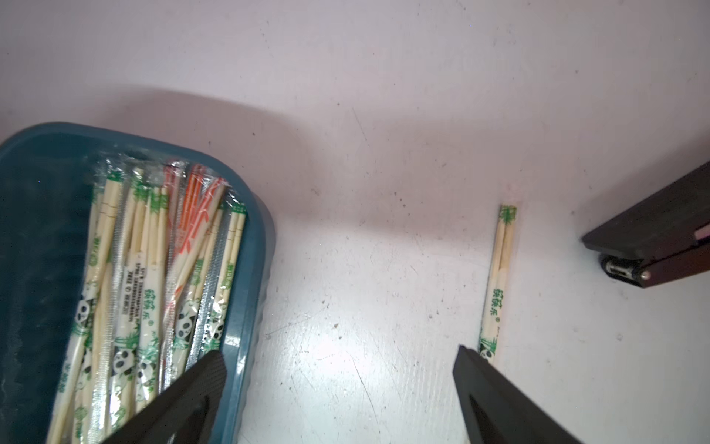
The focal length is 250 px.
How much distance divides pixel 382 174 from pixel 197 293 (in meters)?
0.16

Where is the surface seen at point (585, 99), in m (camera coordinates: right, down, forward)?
(0.187, -0.089, 0.194)

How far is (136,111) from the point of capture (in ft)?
0.65

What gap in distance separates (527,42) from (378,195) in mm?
162

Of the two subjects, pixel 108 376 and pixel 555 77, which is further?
pixel 555 77

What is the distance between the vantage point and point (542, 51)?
0.637 feet

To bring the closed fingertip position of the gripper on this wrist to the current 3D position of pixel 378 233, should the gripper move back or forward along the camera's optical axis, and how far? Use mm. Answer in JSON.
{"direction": "forward", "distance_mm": 97}

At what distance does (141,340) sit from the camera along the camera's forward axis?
0.567 ft

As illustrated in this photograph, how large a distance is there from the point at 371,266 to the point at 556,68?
0.20 metres

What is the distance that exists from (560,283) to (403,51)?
208 millimetres

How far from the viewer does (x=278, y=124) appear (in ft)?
0.64

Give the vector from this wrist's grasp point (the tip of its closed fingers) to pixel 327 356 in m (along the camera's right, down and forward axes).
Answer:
(-0.015, 0.047, 0.098)

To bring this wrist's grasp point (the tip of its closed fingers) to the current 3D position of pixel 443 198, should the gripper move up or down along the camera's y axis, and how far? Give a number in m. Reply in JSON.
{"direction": "up", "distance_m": 0.067}

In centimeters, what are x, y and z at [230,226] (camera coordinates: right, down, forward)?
(-8.9, 0.3, 19.1)

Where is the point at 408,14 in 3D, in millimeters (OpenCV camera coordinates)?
(49, -151, 195)

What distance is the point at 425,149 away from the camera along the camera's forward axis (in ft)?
0.64

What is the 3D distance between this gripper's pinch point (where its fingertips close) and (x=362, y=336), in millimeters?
104

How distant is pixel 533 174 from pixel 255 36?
239mm

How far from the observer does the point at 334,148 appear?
0.19m

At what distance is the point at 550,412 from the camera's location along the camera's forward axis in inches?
7.62

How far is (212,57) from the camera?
19.6cm

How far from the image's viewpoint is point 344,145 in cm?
19.4

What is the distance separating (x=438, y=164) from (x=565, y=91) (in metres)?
0.11
